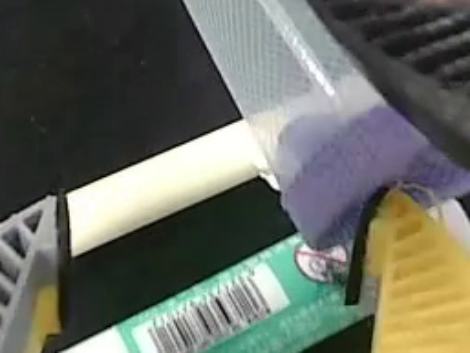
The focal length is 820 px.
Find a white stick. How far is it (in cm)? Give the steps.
Location: (154, 181)
Edges: (147, 159), (171, 214)
Apparent size = √((171 - 147)² + (214 - 159)²) = 60 px
Physical size ≈ 1.4 cm
Distance from the camera = focal length · physical size / apparent size = 820 · 1.4 / 60 = 19.1 cm
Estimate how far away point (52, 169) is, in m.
0.203
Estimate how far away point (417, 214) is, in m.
0.120
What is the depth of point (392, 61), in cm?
10.3
